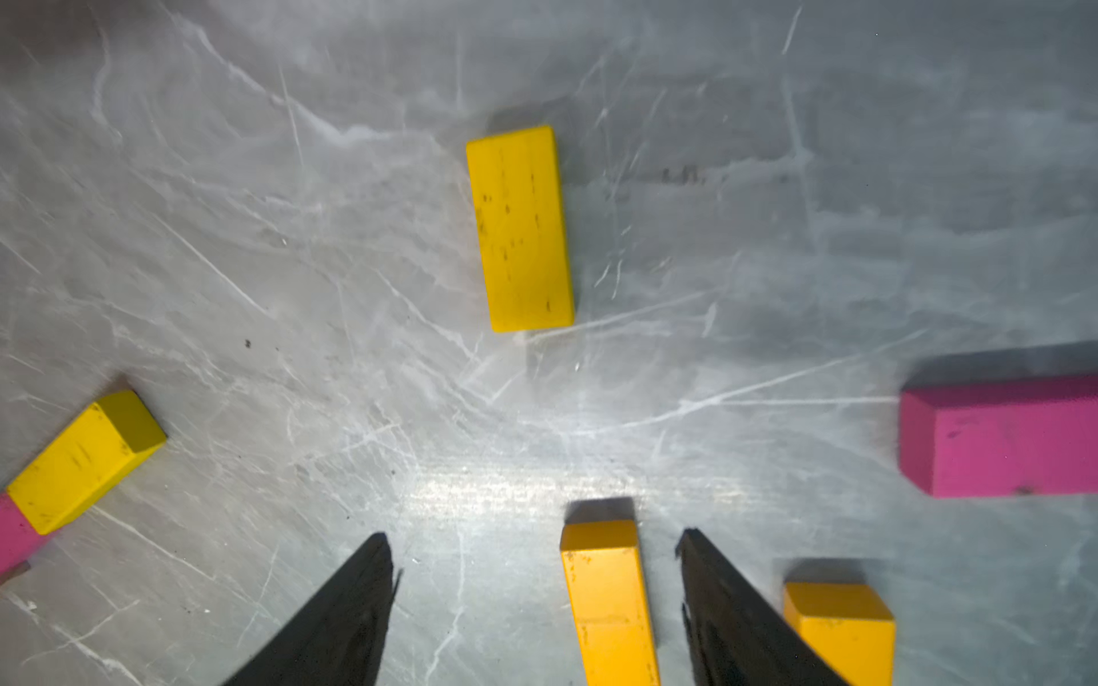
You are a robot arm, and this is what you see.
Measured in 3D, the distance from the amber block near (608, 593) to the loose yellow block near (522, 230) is 0.130 m.
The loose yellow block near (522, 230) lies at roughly 0.127 m from the camera.
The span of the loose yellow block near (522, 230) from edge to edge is 0.029 m.
